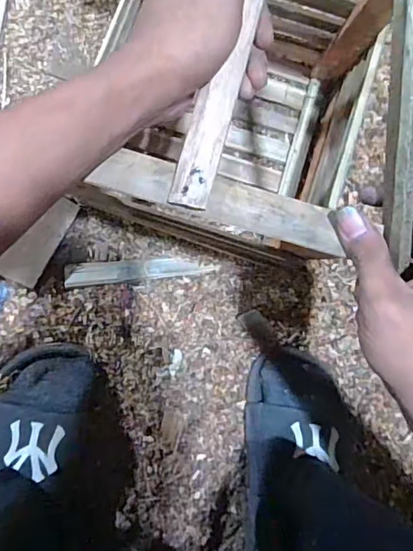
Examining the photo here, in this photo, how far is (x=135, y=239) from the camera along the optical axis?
21.69 inches

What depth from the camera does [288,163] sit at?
571 millimetres

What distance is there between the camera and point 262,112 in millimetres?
572

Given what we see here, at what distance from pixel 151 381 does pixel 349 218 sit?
329 millimetres

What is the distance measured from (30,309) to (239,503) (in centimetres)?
31.7

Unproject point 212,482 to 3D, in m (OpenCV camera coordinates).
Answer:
(0.004, 0.223, 0.574)

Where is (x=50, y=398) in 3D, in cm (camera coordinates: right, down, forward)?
(-15.8, 12.1, 50.6)

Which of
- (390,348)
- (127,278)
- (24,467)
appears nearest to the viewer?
(390,348)

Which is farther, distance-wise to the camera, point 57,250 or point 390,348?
point 57,250

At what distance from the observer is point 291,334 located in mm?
570

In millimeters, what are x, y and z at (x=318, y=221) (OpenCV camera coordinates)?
(69, -36, 314)

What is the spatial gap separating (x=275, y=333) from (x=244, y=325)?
0.118ft

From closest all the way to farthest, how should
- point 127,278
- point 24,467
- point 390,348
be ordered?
point 390,348
point 24,467
point 127,278

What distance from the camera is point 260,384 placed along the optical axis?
1.881 feet

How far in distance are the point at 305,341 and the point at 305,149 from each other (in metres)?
0.22

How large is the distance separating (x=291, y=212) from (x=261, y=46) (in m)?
0.11

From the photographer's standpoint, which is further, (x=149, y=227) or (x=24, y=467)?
(x=149, y=227)

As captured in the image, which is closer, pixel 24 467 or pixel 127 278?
pixel 24 467

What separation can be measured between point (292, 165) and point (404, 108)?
283 millimetres

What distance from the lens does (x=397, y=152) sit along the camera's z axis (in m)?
0.30

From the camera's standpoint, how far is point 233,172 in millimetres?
569

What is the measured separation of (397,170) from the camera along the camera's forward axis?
0.996 feet

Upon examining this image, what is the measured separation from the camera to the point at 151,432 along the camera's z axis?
0.56 meters
